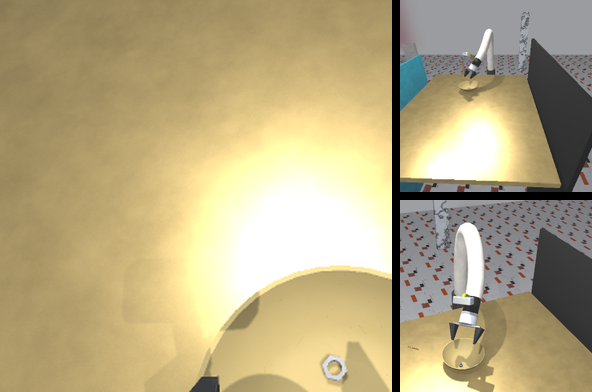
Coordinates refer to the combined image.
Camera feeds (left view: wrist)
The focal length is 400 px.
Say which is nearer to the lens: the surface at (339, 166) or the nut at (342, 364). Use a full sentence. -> Between the surface at (339, 166) and the nut at (342, 364), the one more in the foreground is the nut at (342, 364).
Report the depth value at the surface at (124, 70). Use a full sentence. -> The camera sees the surface at (124, 70) at a depth of 42.1 centimetres.
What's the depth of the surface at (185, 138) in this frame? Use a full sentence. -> In this image, the depth of the surface at (185, 138) is roughly 35.7 centimetres.
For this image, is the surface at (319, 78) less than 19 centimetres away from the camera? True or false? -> False.
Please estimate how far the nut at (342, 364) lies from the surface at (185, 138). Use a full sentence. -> The distance of the nut at (342, 364) from the surface at (185, 138) is about 22.1 centimetres.
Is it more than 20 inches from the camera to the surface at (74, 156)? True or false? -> False.
